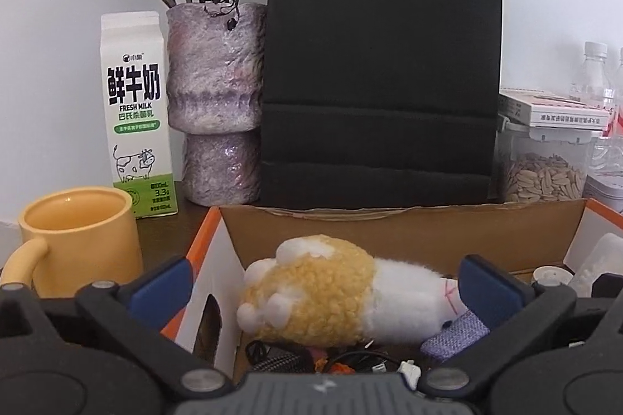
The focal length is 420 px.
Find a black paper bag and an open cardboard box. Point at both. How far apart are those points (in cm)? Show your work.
Black paper bag: pixel (378, 62), depth ≈ 42.5 cm
Open cardboard box: pixel (400, 230), depth ≈ 31.7 cm
Gap across the image ≈ 15.5 cm
Depth gap = 42.5 - 31.7 = 10.8 cm
Straight-line distance = √(gap across the image² + depth gap²) = √(15.5² + 10.8²) = 18.9 cm
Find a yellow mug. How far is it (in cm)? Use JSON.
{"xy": [77, 236], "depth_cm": 23.7}
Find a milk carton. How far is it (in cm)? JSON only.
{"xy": [136, 124], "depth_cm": 41.8}
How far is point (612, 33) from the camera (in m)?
0.466
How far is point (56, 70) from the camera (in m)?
0.600
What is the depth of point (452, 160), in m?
0.432
